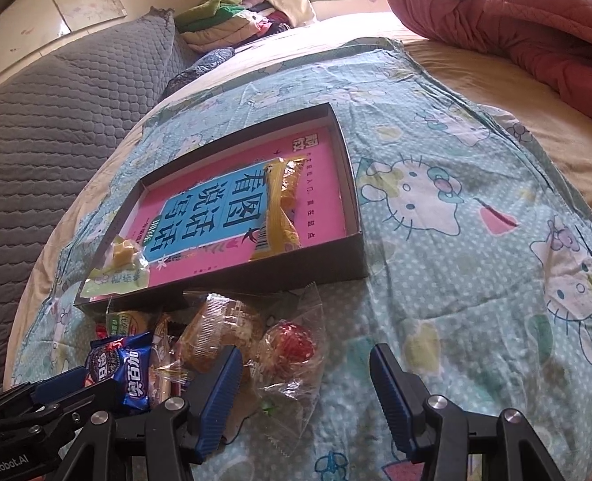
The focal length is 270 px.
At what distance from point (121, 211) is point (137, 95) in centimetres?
96.3

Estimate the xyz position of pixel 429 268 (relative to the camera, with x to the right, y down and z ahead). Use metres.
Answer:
(0.083, 0.015, 0.153)

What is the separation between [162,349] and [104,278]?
0.438 feet

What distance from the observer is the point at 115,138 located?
796mm

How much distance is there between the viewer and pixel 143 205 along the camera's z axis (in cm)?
35.7

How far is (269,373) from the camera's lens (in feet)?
0.389

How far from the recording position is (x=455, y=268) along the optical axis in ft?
0.482

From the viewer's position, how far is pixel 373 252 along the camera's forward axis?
0.175 m

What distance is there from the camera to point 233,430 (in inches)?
5.02

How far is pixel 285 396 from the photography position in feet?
0.360

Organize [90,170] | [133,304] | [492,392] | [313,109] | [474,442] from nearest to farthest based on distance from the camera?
[474,442]
[492,392]
[133,304]
[313,109]
[90,170]

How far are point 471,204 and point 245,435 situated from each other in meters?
0.227

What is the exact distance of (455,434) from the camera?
0.050m

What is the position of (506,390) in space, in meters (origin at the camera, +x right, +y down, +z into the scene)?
(0.108, 0.072, 0.091)

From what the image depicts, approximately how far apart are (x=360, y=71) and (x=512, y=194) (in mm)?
396

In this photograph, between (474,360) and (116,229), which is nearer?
(474,360)

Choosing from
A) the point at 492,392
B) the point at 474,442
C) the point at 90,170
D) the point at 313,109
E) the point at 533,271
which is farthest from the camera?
the point at 90,170

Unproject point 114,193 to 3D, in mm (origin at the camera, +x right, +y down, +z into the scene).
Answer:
(-372, -110, 465)

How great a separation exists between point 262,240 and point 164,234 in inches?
6.35

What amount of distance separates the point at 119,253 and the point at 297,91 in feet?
1.291

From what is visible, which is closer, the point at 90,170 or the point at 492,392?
the point at 492,392

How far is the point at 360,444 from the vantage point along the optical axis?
101 millimetres

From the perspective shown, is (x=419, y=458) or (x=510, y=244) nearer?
(x=419, y=458)
